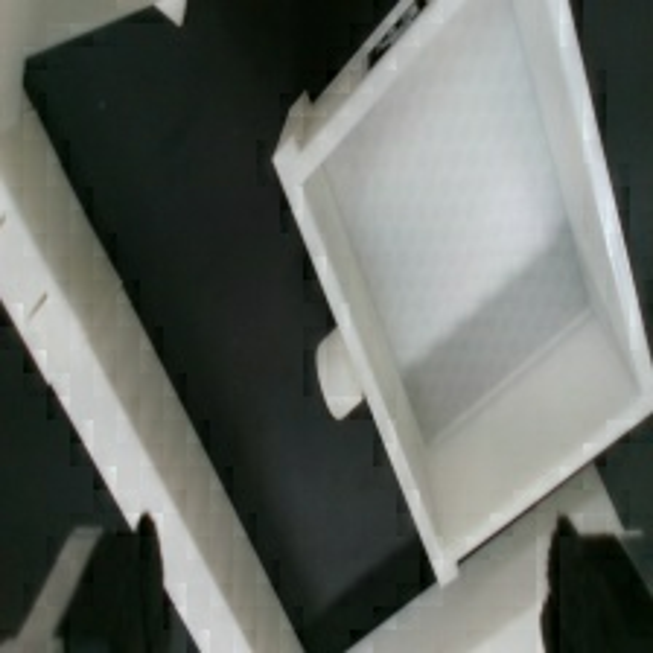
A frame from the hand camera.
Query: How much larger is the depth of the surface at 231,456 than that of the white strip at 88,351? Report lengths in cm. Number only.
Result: 5
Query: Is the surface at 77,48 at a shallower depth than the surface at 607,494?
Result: yes
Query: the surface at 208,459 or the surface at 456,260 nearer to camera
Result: surface at 456,260
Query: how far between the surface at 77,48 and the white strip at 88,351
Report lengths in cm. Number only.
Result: 6
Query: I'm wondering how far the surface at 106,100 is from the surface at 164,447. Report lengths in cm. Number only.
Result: 8
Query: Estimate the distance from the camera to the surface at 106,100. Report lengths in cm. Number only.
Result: 18
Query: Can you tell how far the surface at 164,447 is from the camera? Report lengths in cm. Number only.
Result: 19
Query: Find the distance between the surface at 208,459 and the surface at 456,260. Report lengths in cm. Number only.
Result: 12
